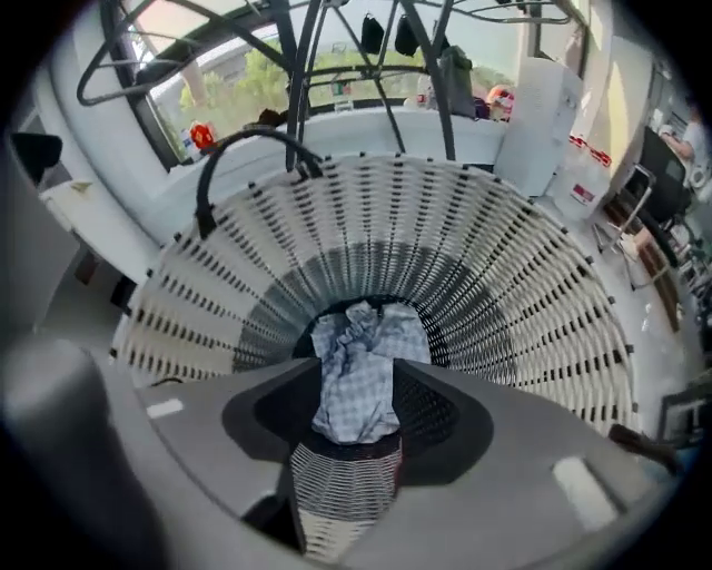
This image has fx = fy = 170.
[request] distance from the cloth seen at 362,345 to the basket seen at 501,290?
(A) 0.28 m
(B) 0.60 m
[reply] (A)
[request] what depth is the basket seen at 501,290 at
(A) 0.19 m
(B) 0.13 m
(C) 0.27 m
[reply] (A)
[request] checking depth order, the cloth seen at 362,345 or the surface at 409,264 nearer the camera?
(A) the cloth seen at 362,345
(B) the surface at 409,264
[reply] (B)
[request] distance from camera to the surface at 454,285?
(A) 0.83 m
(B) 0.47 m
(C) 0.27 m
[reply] (C)
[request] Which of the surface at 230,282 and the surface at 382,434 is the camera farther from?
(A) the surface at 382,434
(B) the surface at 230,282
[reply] (A)
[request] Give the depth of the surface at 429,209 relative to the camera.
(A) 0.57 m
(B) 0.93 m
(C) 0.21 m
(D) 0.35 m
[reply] (C)
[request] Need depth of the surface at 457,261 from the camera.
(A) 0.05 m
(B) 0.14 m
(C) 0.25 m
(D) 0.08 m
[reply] (C)
